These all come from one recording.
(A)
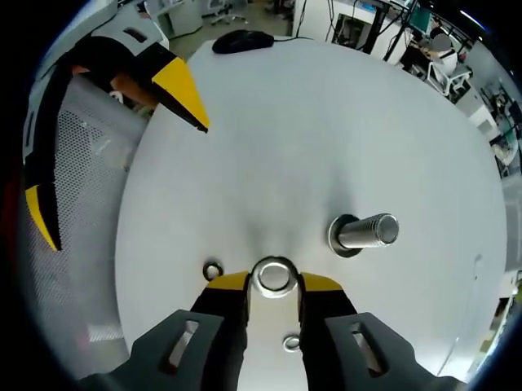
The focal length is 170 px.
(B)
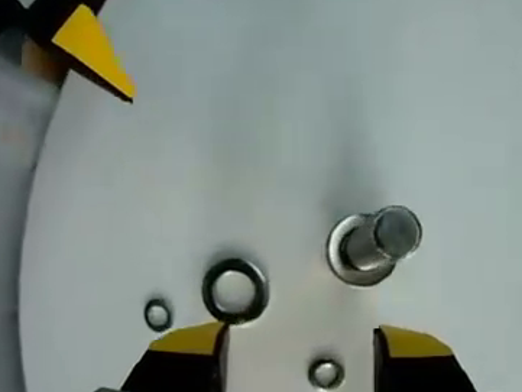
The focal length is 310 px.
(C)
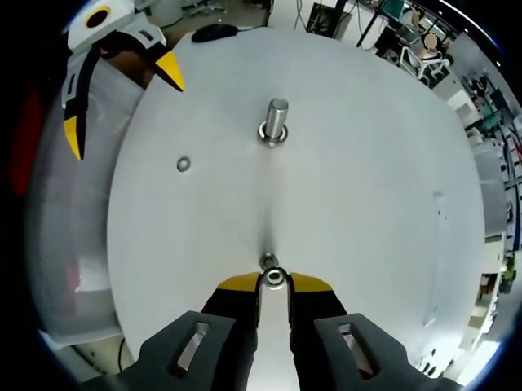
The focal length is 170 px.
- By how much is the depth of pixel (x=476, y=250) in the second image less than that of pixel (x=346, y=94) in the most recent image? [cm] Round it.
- 10 centimeters
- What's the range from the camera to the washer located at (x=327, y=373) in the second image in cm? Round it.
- 14 centimeters
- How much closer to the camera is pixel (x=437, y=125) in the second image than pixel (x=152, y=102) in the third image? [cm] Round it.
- 4 centimeters
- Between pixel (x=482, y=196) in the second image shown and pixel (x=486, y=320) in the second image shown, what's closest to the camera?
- Pixel (x=486, y=320) in the second image shown
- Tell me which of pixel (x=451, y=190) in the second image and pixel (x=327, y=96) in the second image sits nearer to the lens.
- Pixel (x=451, y=190) in the second image
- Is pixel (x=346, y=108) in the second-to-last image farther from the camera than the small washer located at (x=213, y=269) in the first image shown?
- Yes
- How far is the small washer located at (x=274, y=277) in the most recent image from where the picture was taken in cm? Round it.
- 12 centimeters
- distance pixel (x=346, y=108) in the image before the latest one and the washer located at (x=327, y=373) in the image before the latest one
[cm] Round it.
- 15 centimeters
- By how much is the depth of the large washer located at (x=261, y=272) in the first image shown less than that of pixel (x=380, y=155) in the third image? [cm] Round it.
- 10 centimeters
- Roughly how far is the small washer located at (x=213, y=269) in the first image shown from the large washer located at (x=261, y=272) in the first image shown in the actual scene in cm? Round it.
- 4 centimeters
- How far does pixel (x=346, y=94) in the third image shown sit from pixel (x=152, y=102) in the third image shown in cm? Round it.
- 34 centimeters
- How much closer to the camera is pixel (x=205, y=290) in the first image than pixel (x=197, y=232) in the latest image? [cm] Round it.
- 10 centimeters
